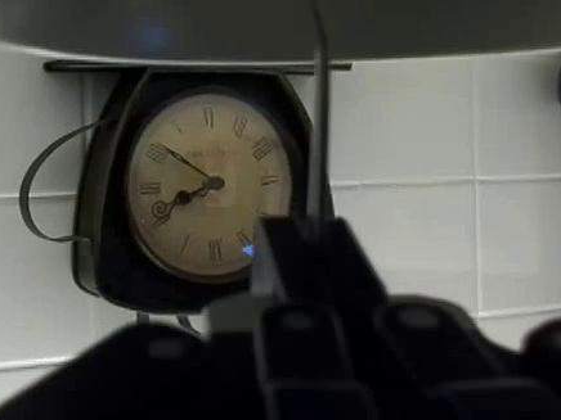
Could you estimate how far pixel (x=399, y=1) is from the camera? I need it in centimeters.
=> 20.4 cm
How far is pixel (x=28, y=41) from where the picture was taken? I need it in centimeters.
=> 16.3 cm
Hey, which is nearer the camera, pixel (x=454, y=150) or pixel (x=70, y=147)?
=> pixel (x=70, y=147)
